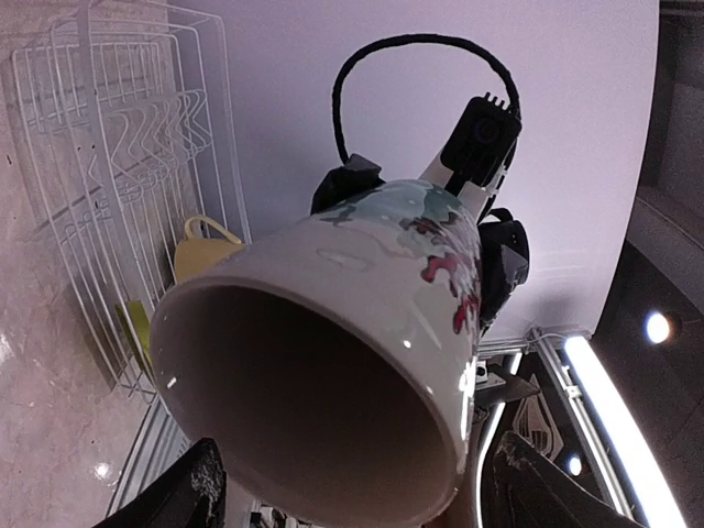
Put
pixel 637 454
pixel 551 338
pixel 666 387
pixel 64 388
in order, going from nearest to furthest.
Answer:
pixel 64 388, pixel 637 454, pixel 551 338, pixel 666 387

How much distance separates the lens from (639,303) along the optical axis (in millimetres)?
2550

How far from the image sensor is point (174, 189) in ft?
1.830

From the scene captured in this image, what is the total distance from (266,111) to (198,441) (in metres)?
0.638

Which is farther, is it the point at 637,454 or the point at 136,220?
the point at 637,454

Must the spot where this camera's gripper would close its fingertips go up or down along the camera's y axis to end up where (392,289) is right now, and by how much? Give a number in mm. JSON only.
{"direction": "up", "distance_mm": 46}

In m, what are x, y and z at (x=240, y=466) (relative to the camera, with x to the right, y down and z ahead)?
(-0.033, 0.060, 0.101)

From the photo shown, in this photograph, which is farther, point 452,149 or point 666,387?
point 666,387

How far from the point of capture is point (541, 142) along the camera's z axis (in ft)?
2.182

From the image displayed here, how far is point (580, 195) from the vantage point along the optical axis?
2.362 feet

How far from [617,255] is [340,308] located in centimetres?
98.0

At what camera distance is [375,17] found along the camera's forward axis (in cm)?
55.7

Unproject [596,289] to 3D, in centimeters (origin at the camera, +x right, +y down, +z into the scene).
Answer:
(61.4, 6.3, 84.9)

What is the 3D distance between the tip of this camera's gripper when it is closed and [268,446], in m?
0.033

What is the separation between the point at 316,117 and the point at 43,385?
0.571m

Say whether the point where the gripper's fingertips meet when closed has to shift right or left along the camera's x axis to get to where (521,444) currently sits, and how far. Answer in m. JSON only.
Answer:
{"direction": "right", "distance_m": 0.040}

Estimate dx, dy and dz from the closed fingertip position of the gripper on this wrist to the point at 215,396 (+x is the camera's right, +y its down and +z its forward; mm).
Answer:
(-43, -11, 13)

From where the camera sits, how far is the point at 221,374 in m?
0.111

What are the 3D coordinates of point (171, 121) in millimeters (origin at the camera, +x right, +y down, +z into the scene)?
(-282, -221, 529)

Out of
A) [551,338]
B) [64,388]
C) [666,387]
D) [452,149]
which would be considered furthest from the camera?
[666,387]

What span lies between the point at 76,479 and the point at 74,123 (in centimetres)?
35.3

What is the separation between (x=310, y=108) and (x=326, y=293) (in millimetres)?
633

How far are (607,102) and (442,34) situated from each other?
1.204 feet

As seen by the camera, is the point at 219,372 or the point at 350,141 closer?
the point at 219,372

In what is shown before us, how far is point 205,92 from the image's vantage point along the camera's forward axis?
23.88 inches

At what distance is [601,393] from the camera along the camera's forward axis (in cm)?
65.6

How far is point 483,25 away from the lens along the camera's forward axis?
56.0 centimetres
